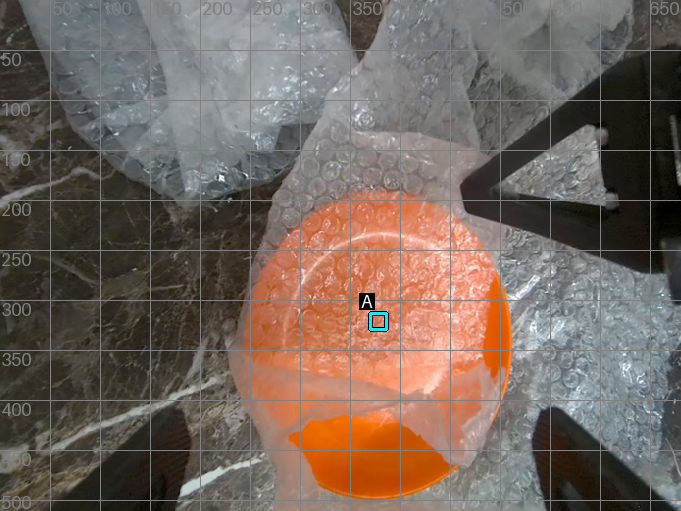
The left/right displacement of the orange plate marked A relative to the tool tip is 1.1 cm right.
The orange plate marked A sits 19.5 cm from the camera.
